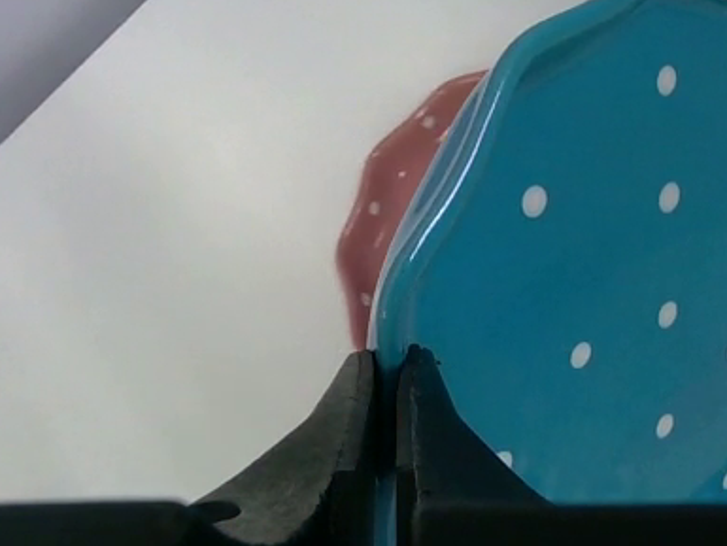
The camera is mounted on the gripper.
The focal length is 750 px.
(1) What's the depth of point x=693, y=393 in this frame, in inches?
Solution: That's 8.5in.
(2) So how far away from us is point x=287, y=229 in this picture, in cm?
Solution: 39.5cm from the camera.
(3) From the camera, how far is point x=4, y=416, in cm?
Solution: It's 42.0cm away.
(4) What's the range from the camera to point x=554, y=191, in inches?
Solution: Point x=554, y=191 sits about 6.7in away.
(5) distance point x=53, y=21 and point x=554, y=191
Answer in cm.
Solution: Estimated: 39.5cm.
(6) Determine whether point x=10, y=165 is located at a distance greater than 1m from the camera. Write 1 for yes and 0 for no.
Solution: 0
